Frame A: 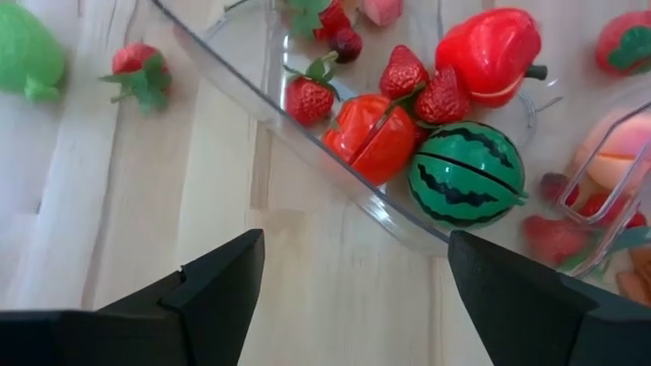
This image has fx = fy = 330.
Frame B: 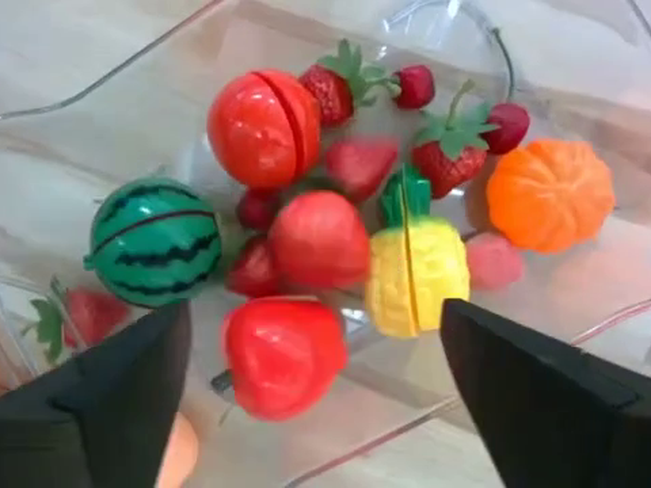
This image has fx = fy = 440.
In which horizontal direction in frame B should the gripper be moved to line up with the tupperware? left
